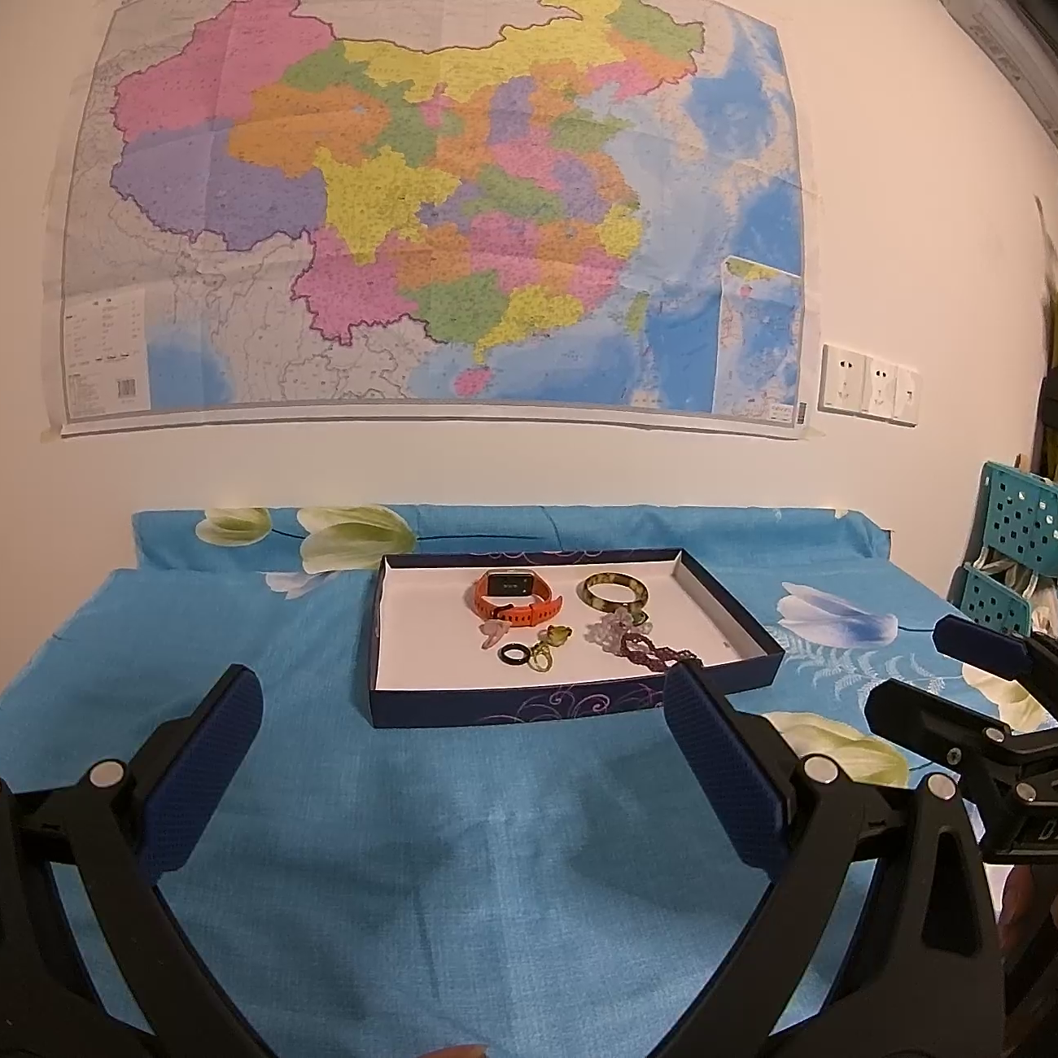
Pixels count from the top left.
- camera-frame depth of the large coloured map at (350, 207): 41.6 cm
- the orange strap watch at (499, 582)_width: 7.7 cm
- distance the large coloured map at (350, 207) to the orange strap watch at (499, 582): 39.1 cm
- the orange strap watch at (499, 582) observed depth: 43.5 cm
